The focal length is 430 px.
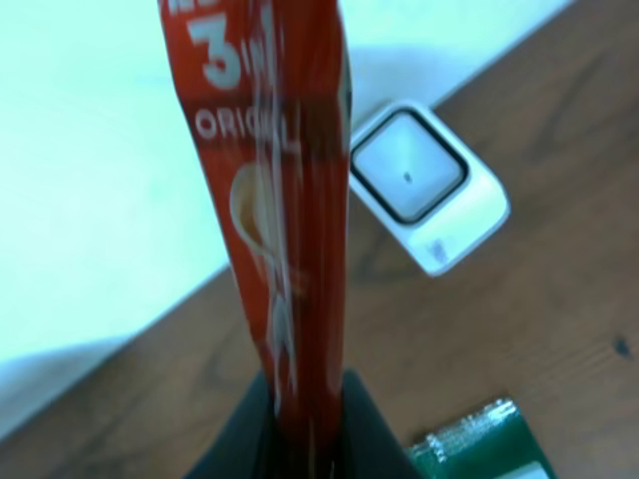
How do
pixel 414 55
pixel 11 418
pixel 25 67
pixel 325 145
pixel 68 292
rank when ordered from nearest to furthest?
pixel 325 145 < pixel 25 67 < pixel 414 55 < pixel 68 292 < pixel 11 418

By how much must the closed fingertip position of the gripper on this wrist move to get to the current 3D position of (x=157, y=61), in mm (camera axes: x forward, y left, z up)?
(194, 106, 154)

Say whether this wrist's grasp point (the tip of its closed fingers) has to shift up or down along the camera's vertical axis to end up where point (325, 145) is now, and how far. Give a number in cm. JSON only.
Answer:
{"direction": "up", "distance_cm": 4.7}

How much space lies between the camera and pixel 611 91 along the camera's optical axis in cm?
37.6

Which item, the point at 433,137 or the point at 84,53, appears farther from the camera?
the point at 433,137

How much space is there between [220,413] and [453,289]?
26.0 cm

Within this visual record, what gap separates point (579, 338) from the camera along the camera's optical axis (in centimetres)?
32.7

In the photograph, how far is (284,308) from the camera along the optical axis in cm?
6.9

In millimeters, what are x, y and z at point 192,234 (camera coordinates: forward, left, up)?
(435, 129, 5)

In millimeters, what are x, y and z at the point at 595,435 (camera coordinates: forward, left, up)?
(305, -194, -138)

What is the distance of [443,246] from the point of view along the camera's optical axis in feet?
1.164

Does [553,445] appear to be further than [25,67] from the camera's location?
Yes

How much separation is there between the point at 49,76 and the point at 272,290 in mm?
278

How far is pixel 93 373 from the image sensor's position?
52.7 centimetres

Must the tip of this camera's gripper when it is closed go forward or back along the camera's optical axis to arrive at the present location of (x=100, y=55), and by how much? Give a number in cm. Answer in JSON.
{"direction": "forward", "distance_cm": 17.5}

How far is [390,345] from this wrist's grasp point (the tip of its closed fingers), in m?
0.303

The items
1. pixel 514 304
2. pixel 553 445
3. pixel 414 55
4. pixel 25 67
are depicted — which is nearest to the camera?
pixel 25 67

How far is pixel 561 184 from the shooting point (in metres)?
0.368

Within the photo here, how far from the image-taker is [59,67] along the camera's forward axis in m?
0.265

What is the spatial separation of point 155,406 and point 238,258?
0.470 metres

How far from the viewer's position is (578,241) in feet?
1.144

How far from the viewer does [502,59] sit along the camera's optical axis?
42.9 centimetres

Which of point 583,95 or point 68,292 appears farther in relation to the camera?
point 68,292

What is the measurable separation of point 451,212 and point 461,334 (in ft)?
0.344

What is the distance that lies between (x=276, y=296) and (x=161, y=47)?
0.270 meters

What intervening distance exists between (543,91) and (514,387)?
266 millimetres

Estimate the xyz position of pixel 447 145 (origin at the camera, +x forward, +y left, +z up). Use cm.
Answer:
(34.3, -10.1, 7.4)
